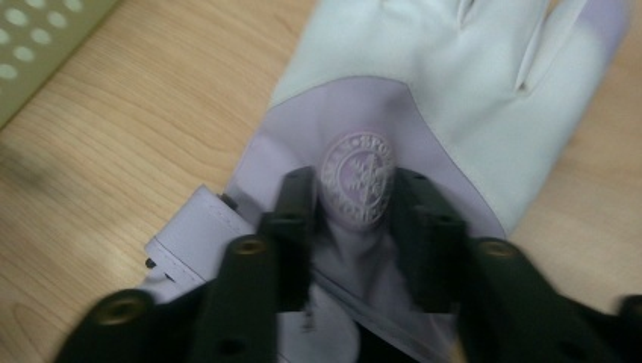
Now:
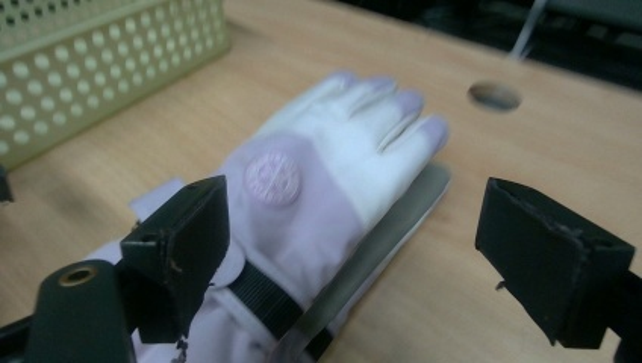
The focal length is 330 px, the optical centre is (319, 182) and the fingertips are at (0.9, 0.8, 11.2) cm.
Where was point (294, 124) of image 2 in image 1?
[371, 46]
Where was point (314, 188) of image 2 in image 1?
[415, 167]
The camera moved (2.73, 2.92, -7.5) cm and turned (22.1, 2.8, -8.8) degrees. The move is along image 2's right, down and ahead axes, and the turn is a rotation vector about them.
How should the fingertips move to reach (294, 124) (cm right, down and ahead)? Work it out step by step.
Match in image 1: (371, 46)
Lens distortion: small
Corrected for the turn = (371, 46) rotated by (-22.1, -2.8, 8.8) degrees = (361, 188)
Parallax in x = 361 - 294 = 67 px
Pixels from centre = 361 - 319 = 42 px
Depth = (focal length * move right - pixels from centre * move ahead) / parallax = (330 * 2.73 - 42 * (-7.5)) / 67 = (900.9 - (-315)) / 67 = 1215.9 / 67 = 18.1 cm
Right of the camera = (x - centre x) * depth / focal length = (294 - 319) * 18.1 / 330 = -1.4 cm
Down from the camera = (y - centre y) * depth / focal length = (124 - 182) * 18.1 / 330 = -3.2 cm
Offset = (right, down, depth) - fingertips = (-1.4, -3.2, 18.1) - (0.9, 0.8, 11.2) = (-2.3, -4.0, 6.9) cm
Would closing now pinch that exact spot? no
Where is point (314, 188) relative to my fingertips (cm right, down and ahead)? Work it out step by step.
Match in image 1: (415, 167)
Lens distortion: small
Corrected for the turn = (415, 167) rotated by (-22.1, -2.8, 8.8) degrees = (394, 313)
Parallax in y = 313 - 188 = 125 px
Pixels from centre = 313 - 182 = 131 px
Depth = (focal length * move down - pixels from centre * move ahead) / parallax = (330 * 2.92 - 131 * (-7.5)) / 125 = (963.6 - (-982.5)) / 125 = 1946.1 / 125 = 15.6 cm
Right of the camera = (x - centre x) * depth / focal length = (314 - 319) * 15.6 / 330 = -0.2 cm
Down from the camera = (y - centre y) * depth / focal length = (188 - 182) * 15.6 / 330 = 0.3 cm
Offset = (right, down, depth) - fingertips = (-0.2, 0.3, 15.6) - (0.9, 0.8, 11.2) = (-1.1, -0.5, 4.4) cm
Would closing now pinch that exact spot? no
